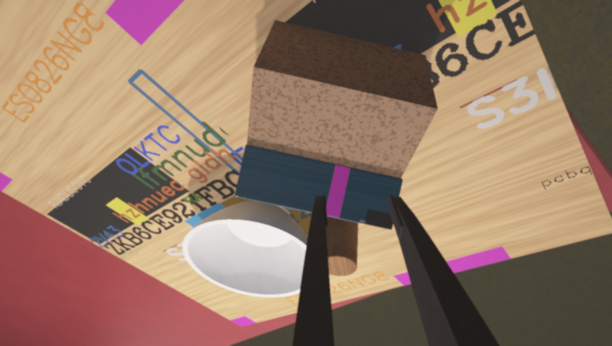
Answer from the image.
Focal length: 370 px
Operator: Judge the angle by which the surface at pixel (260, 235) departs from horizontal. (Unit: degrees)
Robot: 0
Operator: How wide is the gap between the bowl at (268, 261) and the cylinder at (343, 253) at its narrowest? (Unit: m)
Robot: 0.004
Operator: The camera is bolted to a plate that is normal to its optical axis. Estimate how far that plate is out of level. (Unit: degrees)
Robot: 45
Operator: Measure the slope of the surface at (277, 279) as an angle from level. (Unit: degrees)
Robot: 61
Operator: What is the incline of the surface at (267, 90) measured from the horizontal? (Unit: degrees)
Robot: 0
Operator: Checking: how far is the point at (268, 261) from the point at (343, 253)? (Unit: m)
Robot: 0.110
